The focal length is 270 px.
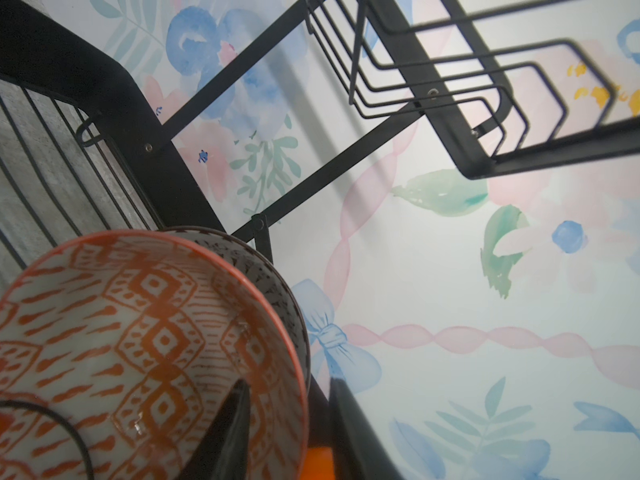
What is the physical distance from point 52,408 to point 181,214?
14.1cm

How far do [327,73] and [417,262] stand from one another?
0.673 feet

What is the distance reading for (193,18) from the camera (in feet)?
0.868

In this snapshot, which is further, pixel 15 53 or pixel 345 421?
pixel 15 53

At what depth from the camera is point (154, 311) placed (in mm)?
126

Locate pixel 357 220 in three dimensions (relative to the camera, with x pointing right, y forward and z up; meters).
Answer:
(0.038, 0.297, 0.020)

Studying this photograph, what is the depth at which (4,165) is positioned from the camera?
137mm

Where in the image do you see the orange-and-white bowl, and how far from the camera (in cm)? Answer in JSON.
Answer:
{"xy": [126, 353], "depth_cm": 12.4}

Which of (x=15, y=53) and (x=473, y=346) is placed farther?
(x=473, y=346)

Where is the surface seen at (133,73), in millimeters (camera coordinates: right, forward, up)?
(-206, 276, 171)

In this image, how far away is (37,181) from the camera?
157mm

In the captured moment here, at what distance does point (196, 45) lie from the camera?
10.59 inches

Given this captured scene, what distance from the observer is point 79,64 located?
0.173 m

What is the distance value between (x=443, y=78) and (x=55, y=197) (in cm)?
26.1

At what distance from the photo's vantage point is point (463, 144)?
0.587 feet

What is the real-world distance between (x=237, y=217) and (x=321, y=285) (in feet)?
0.395

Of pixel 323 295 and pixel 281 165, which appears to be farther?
pixel 323 295

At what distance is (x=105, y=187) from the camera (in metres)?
0.195
